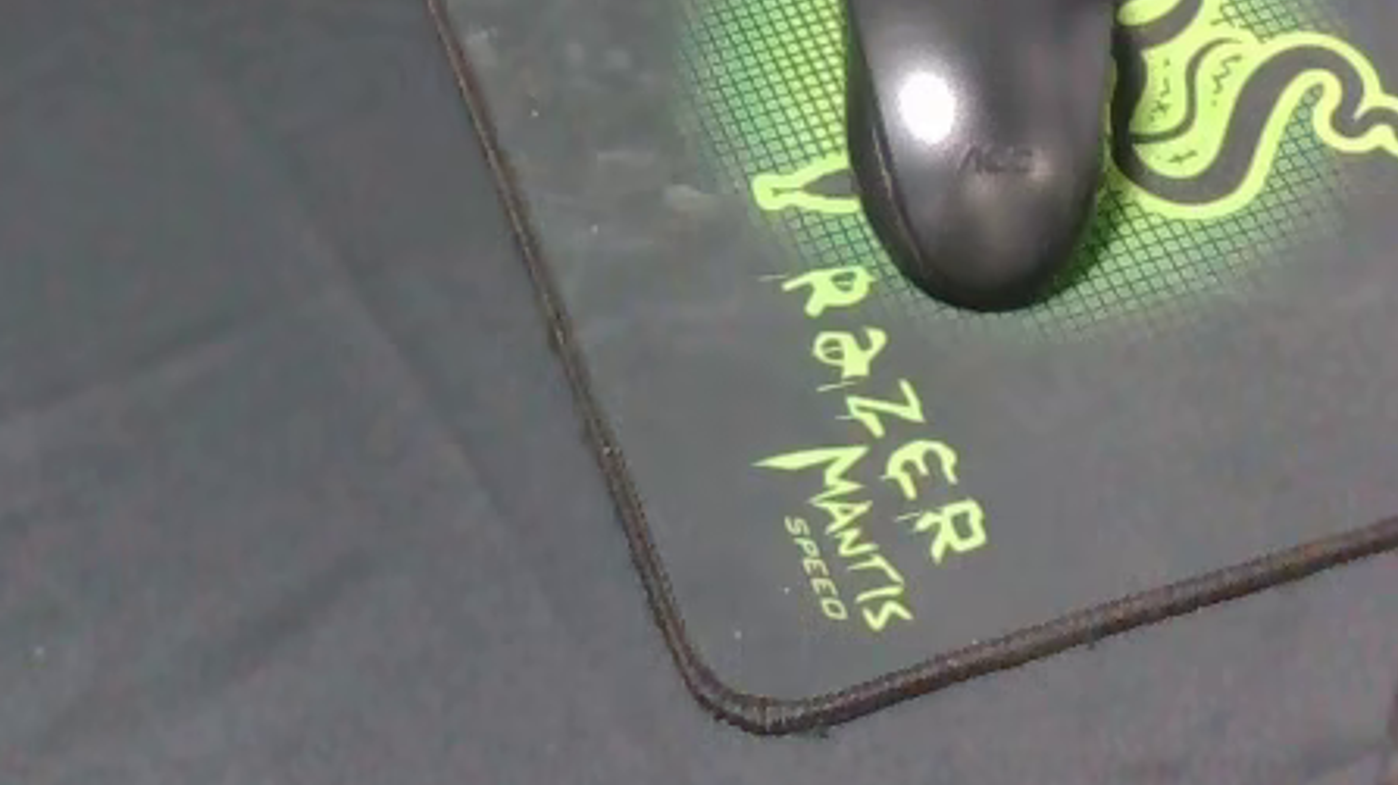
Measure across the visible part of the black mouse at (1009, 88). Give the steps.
True size ≈ 5.4 cm
Opposite edges: (847, 97), (1113, 83)
Apparent size = sqrt((1113 - 847)^2 + (97 - 83)^2) = 266 px
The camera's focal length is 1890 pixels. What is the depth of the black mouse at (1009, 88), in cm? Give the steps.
Distance = focal length * true size / apparent size = 1890 * 5.4 / 266 = 38.4 cm
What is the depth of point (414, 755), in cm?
36.1
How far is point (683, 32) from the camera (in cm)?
44.7
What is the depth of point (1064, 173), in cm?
38.9
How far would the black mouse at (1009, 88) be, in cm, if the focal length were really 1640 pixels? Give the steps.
Distance = focal length * true size / apparent size = 1640 * 5.4 / 266 = 33.3 cm
